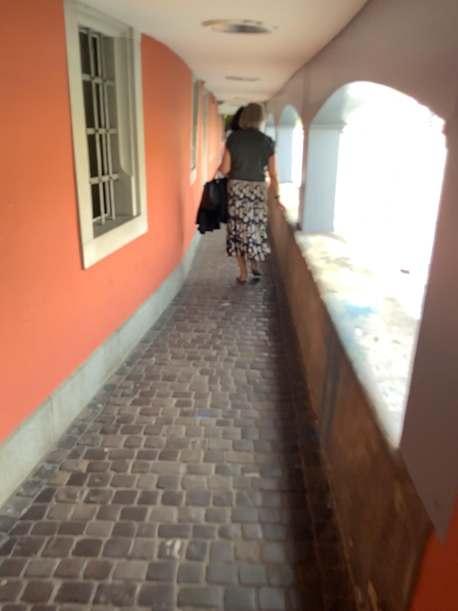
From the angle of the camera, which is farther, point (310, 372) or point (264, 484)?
point (310, 372)

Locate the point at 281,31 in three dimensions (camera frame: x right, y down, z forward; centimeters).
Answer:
(30, -150, 282)

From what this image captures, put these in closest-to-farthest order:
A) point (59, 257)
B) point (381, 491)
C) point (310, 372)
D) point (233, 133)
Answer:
point (381, 491), point (59, 257), point (310, 372), point (233, 133)

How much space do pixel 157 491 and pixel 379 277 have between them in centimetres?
180

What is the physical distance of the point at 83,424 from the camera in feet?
8.36

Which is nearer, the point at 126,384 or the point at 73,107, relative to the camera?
the point at 73,107

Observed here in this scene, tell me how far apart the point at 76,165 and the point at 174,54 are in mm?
1738

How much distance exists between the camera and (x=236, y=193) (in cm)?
458

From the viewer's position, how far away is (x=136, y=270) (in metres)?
3.42

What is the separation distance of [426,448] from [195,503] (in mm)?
1175

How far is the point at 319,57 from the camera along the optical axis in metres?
3.27

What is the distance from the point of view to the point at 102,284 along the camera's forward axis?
2.87 meters

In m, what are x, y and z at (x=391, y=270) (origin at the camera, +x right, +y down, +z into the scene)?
(1.02, -0.18, 3.14)

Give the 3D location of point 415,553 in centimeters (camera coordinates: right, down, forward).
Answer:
(44, 60, 119)

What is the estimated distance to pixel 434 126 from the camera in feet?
7.78

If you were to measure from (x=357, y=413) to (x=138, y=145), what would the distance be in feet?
7.29

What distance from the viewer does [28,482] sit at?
214cm

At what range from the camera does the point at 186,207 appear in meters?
4.56

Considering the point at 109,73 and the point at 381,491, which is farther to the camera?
the point at 109,73

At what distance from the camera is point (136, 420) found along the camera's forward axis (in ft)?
8.55

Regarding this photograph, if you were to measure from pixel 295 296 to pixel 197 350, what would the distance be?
0.76 metres

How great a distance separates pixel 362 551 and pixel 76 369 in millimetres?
1613

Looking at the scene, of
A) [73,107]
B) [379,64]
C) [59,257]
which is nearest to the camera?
[379,64]
